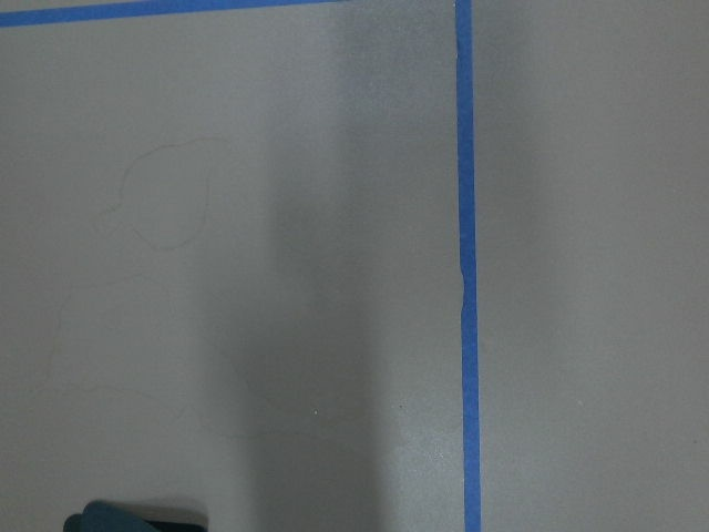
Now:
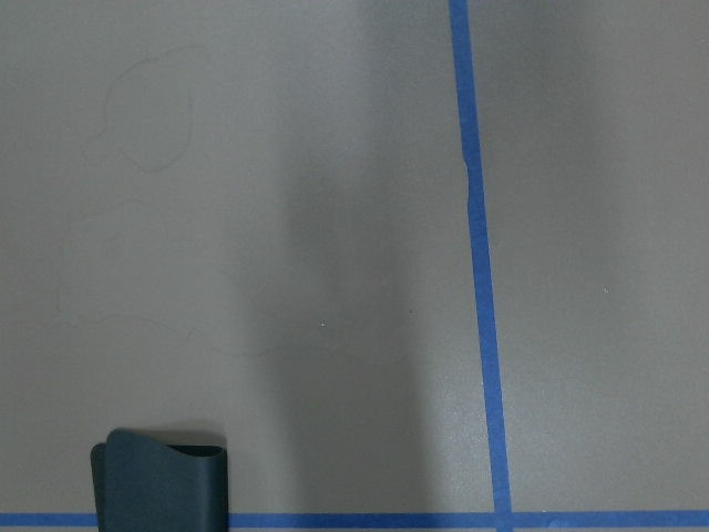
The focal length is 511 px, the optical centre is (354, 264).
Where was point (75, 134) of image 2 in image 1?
[88, 206]
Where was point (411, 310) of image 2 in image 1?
[401, 406]
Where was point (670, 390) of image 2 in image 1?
[632, 499]
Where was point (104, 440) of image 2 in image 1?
[81, 511]
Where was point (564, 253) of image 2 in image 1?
[545, 365]
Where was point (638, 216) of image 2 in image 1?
[612, 338]
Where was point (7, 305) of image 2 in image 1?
out of view
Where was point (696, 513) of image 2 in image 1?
out of view
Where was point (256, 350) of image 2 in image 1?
[247, 432]
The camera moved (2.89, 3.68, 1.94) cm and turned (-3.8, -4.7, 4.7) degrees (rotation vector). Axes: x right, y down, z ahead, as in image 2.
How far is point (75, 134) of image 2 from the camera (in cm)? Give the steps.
In image 1: (88, 206)
Lens distortion: small
Corrected for the turn = (88, 206) rotated by (3.8, 4.7, -4.7) degrees = (132, 194)
Disparity in y = 194 - 134 = 60 px
Pixels from centre = 194 - 264 = -70 px
Depth = (focal length * move down - pixels from centre * move ahead) / disparity = (511 * 3.68 - (-70) * 1.94) / 60 = (1880.48 - (-135.8)) / 60 = 2016.28 / 60 = 33.6 cm
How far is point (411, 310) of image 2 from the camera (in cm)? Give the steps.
In image 1: (401, 406)
Lens distortion: small
Corrected for the turn = (401, 406) rotated by (3.8, 4.7, -4.7) degrees = (453, 366)
Disparity in y = 366 - 310 = 56 px
Pixels from centre = 366 - 264 = 102 px
Depth = (focal length * move down - pixels from centre * move ahead) / disparity = (511 * 3.68 - 102 * 1.94) / 56 = (1880.48 - 197.88) / 56 = 1682.6 / 56 = 30.0 cm
